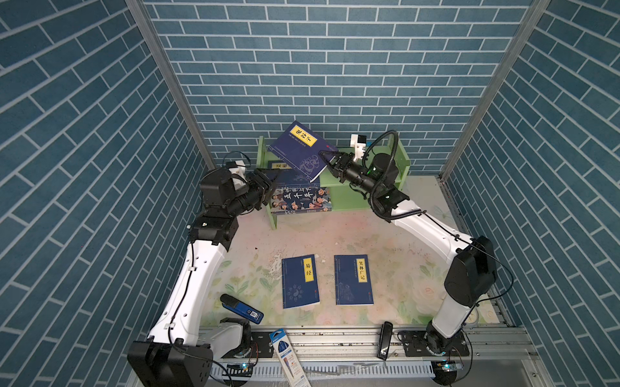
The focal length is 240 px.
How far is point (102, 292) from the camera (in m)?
0.61
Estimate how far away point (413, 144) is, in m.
1.14
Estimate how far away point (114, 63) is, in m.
0.66
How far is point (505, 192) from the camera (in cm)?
86.0
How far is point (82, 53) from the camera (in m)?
0.57
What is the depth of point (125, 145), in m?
0.69
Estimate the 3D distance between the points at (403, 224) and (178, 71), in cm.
95.4
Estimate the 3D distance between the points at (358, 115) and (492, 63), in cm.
50.8
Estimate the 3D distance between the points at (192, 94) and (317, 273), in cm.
86.3
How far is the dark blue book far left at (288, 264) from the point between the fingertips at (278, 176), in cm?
39.5
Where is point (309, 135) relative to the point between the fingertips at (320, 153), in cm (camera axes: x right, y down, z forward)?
-3.2, -6.1, 2.6
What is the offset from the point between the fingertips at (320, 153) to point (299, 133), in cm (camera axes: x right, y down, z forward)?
-6.5, -6.9, 3.7
